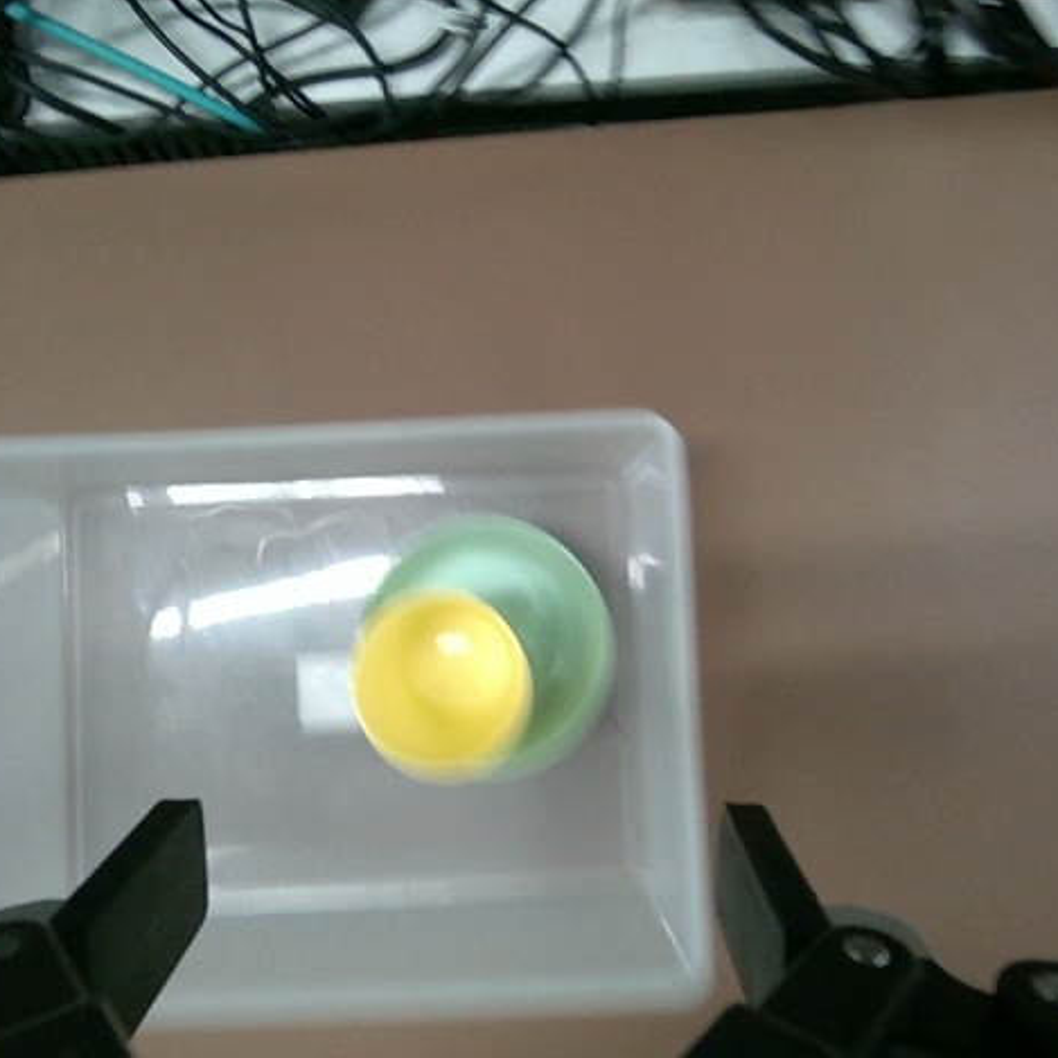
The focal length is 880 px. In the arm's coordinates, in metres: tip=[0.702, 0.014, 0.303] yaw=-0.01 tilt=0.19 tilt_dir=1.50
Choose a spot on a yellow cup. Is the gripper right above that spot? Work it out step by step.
Yellow cup: at (443, 668)
Where the gripper would land: (488, 725)
Gap right in the image: about -0.019 m
Gap up in the image: about 0.023 m
Image right, in the arm's axes = (cos(yaw), sin(yaw)) = (cos(-0.01), sin(-0.01)) = (1.000, -0.010)
Image up, in the arm's axes = (-sin(yaw), cos(yaw)) = (0.010, 1.000)
Move = gap right * image right + gap up * image up = -0.019 * (1.000, -0.010) + 0.023 * (0.010, 1.000) = (-0.019, 0.023) m
Goal = tip + move = (0.702, 0.014) + (-0.019, 0.023) = (0.683, 0.037) m
Length of the move = sqrt((-0.019)^2 + 0.023^2) = 0.030 m
Lined up (within 0.02 m)? 0.030 >= 0.02, so no
